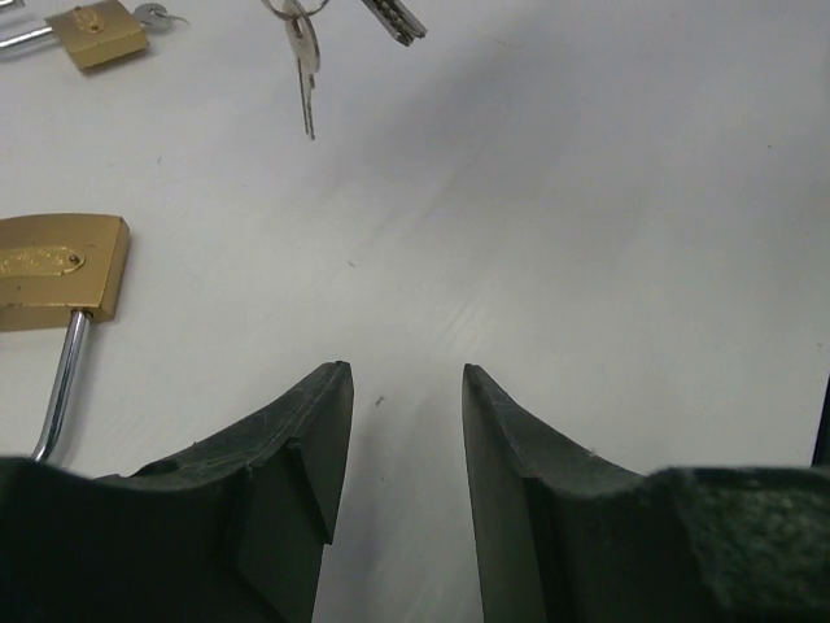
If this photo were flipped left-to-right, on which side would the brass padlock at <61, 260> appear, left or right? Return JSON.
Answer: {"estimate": "right"}
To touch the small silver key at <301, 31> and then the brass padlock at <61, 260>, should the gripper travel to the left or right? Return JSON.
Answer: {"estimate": "left"}
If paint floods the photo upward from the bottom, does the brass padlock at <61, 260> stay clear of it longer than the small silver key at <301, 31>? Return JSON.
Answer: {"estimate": "no"}
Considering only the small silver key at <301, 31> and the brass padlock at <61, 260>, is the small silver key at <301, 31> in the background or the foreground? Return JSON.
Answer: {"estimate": "the foreground"}
